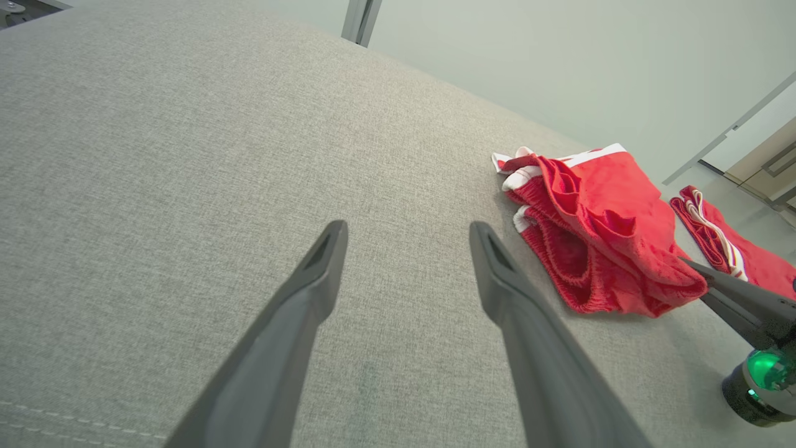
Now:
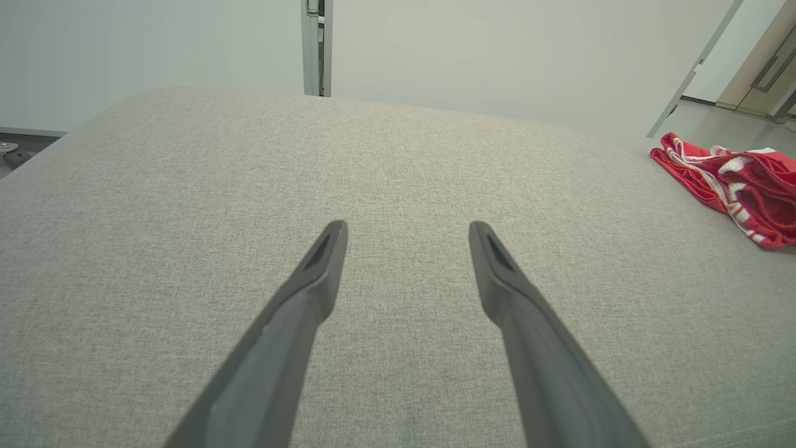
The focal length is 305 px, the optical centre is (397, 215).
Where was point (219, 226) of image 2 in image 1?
[234, 145]
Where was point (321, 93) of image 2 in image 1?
[358, 41]
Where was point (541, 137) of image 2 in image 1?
[573, 154]
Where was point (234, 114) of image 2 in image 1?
[271, 35]
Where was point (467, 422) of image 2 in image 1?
[451, 419]
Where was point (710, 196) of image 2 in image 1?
[717, 258]
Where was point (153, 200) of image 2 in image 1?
[166, 97]
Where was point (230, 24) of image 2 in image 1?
out of view
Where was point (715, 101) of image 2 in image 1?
[724, 171]
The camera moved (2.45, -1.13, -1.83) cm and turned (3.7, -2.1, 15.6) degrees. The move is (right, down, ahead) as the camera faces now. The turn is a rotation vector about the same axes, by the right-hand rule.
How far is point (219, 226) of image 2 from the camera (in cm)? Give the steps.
Match in image 1: (234, 145)
Lens distortion: small
With the camera's turn undone = (234, 145) rotated by (-3.7, 2.1, -15.6) degrees = (239, 210)
Disparity in x = 239 - 219 = 20 px
Pixels from centre = 239 - 397 = -158 px
Depth = (focal length * move right - pixels from centre * move ahead) / disparity = (305 * 2.45 - (-158) * (-1.83)) / 20 = (747.25 - 289.14) / 20 = 458.11 / 20 = 22.9 cm
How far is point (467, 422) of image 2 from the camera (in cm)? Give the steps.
Match in image 1: (451, 419)
Lens distortion: small
With the camera's turn undone = (451, 419) rotated by (-3.7, 2.1, -15.6) degrees = (524, 426)
Disparity in x = 524 - 467 = 57 px
Pixels from centre = 524 - 397 = 127 px
Depth = (focal length * move right - pixels from centre * move ahead) / disparity = (305 * 2.45 - 127 * (-1.83)) / 57 = (747.25 - (-232.41)) / 57 = 979.66 / 57 = 17.2 cm
